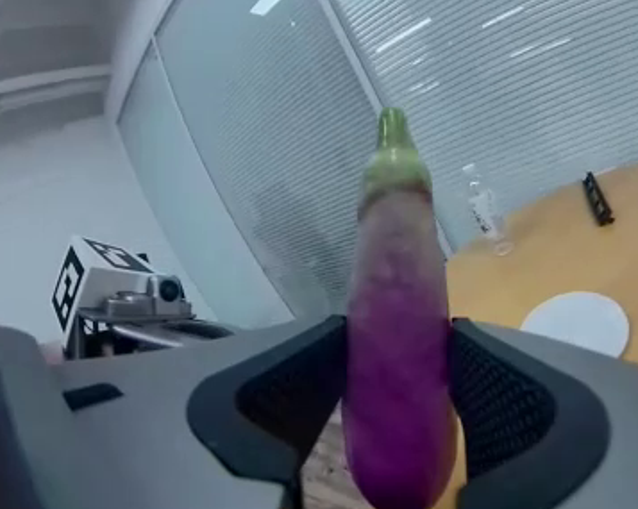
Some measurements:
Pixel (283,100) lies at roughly 1.01 meters from the camera.
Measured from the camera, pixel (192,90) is 1.32 meters away.
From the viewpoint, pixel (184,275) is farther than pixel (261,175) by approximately 1.13 meters.
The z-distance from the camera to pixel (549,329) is 0.30 meters.
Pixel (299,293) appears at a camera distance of 1.60 meters.
